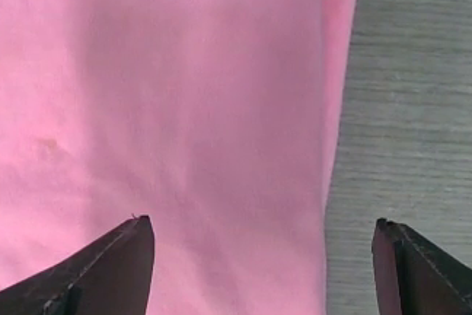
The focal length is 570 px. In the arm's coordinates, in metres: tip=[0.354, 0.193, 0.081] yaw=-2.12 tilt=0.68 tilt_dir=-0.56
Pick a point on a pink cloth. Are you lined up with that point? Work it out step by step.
Pink cloth: pixel (121, 50)
Spot straight below the gripper: (265, 214)
Error right in the picture ≈ -0.040 m
Error up in the picture ≈ 0.048 m
Picture right, in the arm's axes = (cos(yaw), sin(yaw)) = (cos(-2.12), sin(-2.12)) = (-0.522, -0.853)
Picture up, in the arm's axes = (-sin(yaw), cos(yaw)) = (0.853, -0.522)
Move = error right · picture right + error up · picture up = -0.040 · (-0.522, -0.853) + 0.048 · (0.853, -0.522) = (0.062, 0.009) m
Target = tip + move = (0.354, 0.193) + (0.062, 0.009) = (0.416, 0.202) m
Length of the move = √(0.062² + 0.009²) = 0.063 m
Lined up (within 0.02 m)? 0.063 ≥ 0.02, so no
